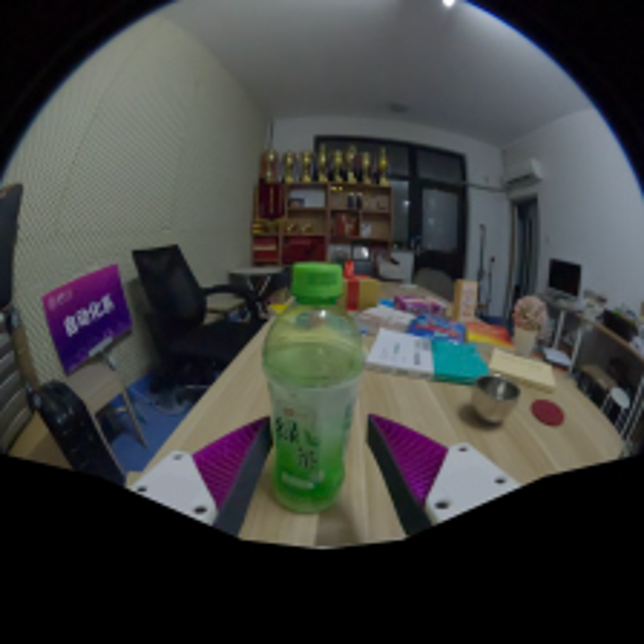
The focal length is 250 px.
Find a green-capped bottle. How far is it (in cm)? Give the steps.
Position in the image: (314, 395)
Edge pixels: (268, 388), (357, 388)
Size in the image = 357 - 268 = 89 px
Real size ≈ 5.5 cm
Depth = focal length · real size / size in the image = 250 · 5.5 / 89 = 15.4 cm
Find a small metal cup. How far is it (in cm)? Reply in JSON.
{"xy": [495, 401], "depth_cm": 26.6}
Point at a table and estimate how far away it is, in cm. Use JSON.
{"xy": [217, 403], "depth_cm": 33.9}
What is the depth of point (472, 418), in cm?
31.4
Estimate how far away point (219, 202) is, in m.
2.019
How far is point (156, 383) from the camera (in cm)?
141.8
